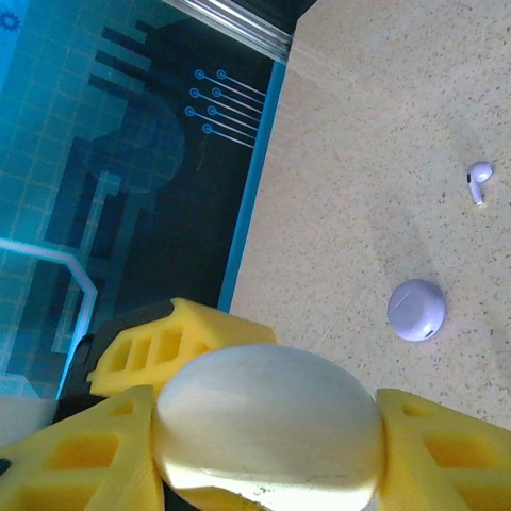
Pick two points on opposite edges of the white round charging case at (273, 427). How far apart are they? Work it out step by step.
True span ≈ 4.0 cm
Endpoints: (158, 427), (380, 427)
Span in pixels = 380 − 158 = 222 px
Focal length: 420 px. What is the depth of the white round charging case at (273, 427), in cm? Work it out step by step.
Distance = focal length × true span ÷ span in pixels = 420 × 4.0 ÷ 222 = 7.6 cm
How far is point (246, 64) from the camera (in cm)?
80.9
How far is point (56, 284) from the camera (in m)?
0.649
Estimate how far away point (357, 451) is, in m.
0.072
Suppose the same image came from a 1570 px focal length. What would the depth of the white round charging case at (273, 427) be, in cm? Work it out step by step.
Distance = focal length × true span ÷ span in pixels = 1570 × 4.0 ÷ 222 = 28.3 cm
